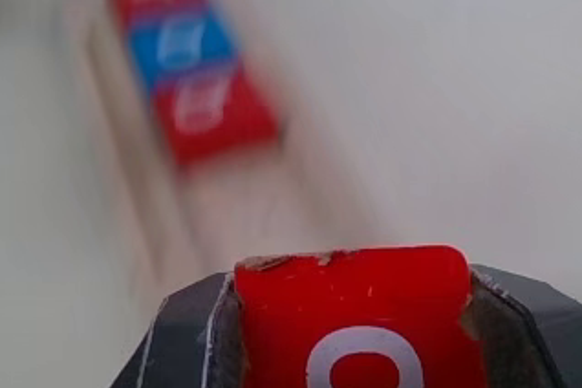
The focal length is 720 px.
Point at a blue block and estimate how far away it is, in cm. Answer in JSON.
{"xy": [180, 43], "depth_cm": 22.2}
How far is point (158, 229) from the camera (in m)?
0.181
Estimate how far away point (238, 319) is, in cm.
9.5
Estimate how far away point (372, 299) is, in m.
0.096
